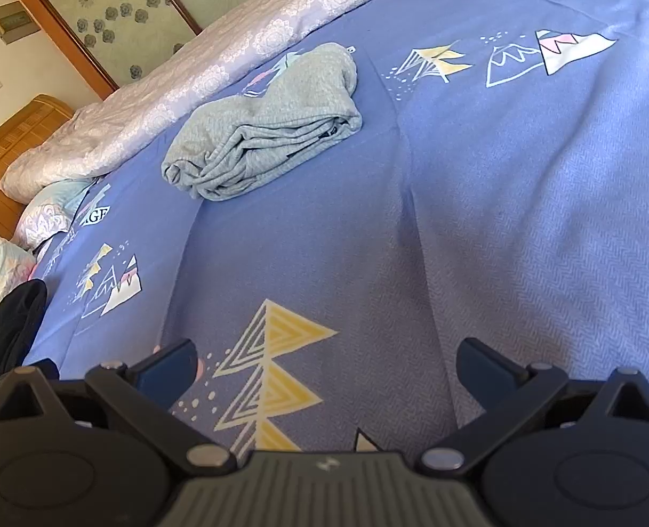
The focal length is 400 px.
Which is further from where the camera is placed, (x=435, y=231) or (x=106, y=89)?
(x=106, y=89)

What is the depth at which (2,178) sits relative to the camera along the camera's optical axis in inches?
43.82

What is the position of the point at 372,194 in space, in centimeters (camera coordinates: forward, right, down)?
(29.7, 3.6, -5.2)

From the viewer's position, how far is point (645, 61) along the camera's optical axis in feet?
0.700

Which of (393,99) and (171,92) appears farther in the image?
(171,92)

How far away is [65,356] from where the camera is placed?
1.403 feet

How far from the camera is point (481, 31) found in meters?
0.396

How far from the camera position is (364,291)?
23.4 centimetres

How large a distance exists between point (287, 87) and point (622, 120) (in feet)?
1.243

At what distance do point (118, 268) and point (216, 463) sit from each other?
53.4 cm

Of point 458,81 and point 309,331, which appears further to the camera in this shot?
point 458,81

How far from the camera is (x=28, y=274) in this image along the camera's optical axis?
0.863 meters

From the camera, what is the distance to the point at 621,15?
267 millimetres

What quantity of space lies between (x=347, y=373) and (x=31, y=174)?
1385 mm

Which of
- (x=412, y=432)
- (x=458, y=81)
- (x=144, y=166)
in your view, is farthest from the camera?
(x=144, y=166)

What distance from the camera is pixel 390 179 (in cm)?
29.2

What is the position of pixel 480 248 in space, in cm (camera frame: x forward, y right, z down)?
(20.7, 8.5, -0.8)

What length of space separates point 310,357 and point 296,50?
28.92 inches

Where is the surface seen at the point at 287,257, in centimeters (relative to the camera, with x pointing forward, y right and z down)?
(30.4, -2.8, -0.5)

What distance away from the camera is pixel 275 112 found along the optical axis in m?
0.410

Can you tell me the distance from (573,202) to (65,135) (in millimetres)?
1846

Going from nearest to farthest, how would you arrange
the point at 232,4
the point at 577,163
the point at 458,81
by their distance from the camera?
the point at 577,163 < the point at 458,81 < the point at 232,4

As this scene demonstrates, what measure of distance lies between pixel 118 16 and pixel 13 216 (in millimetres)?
1393
